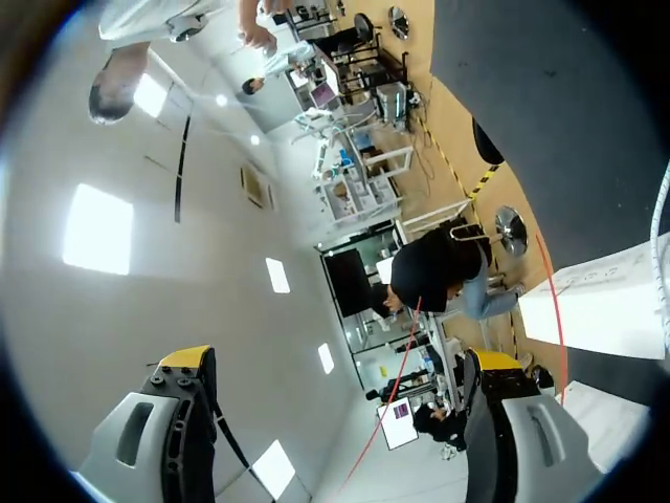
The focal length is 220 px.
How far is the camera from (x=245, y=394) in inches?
70.66

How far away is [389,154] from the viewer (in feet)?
8.493

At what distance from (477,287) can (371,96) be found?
2.280 m

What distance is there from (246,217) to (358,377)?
15.818 ft

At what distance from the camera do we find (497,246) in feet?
4.880

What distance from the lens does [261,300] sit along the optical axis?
2916 millimetres

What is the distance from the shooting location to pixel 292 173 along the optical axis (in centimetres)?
501.4

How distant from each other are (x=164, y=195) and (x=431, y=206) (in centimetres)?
319.5

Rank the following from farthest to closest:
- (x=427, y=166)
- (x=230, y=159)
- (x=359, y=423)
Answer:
(x=359, y=423)
(x=230, y=159)
(x=427, y=166)

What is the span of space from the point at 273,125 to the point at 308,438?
7.054m

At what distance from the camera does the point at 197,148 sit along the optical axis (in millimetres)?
2254

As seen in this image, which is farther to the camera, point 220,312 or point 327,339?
point 327,339

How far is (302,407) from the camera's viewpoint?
2.680 meters

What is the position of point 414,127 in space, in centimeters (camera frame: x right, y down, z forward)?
(86.2, -151.5, 217.7)

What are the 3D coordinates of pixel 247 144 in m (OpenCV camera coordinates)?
(-1.985, -2.387, 3.971)

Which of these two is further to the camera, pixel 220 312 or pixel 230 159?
pixel 230 159

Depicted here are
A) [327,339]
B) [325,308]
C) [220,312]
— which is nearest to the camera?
[220,312]

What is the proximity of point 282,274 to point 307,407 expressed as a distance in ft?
7.702

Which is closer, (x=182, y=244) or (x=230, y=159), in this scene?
(x=182, y=244)

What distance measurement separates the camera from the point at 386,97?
178.0 cm

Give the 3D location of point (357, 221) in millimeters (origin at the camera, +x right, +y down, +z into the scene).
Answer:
(367, -757, 4794)

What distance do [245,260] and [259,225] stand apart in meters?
0.951

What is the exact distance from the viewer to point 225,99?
130.27 inches
